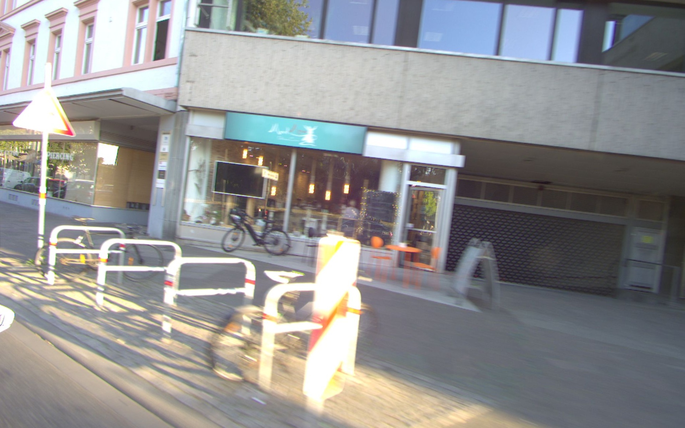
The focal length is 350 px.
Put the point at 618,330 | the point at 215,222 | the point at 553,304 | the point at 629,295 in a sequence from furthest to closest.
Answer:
the point at 629,295 > the point at 215,222 > the point at 553,304 > the point at 618,330

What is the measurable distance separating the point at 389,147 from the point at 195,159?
554cm

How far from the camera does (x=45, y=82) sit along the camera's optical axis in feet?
49.1

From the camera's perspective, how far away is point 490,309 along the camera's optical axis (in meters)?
6.30

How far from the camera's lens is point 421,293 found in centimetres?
685

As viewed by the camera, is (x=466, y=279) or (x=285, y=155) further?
(x=285, y=155)

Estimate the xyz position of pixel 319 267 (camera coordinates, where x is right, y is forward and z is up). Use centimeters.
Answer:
(-58, 832, -100)

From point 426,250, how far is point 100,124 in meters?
11.9

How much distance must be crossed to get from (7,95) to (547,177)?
24023 mm

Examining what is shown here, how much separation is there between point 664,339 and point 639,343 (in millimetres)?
846

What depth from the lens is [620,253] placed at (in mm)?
13246

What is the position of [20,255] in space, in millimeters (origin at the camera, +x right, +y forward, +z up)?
(-6335, 6890, -592)

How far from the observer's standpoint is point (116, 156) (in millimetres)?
12784

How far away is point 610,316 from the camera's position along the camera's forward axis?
268 inches

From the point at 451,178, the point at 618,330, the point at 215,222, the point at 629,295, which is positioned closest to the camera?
the point at 618,330

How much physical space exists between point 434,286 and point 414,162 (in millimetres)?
3203

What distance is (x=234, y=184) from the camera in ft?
32.1

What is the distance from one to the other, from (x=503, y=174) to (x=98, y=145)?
13.9 m

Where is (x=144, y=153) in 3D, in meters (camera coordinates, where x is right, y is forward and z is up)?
(-7.57, 13.35, 2.57)

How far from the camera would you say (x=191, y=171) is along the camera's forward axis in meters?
10.1

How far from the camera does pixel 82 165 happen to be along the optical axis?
42.6 feet

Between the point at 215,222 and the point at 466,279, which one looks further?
the point at 215,222

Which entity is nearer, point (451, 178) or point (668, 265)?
point (451, 178)
